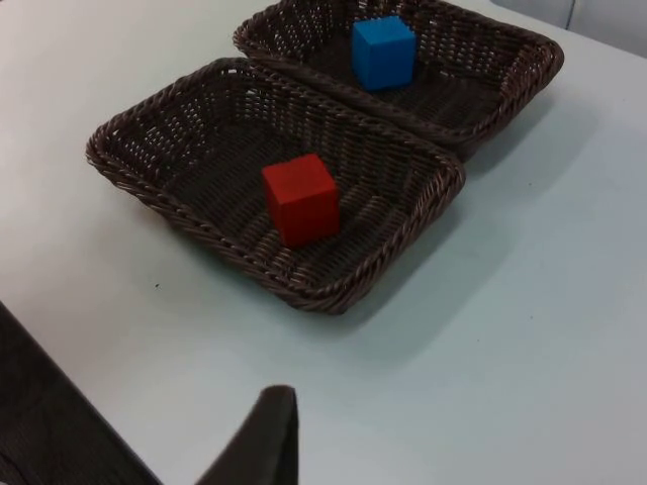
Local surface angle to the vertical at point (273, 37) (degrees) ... 18
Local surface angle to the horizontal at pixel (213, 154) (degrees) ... 0
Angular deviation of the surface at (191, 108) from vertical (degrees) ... 19
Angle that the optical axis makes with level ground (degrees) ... 47
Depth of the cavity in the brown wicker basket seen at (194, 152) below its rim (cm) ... 5.4
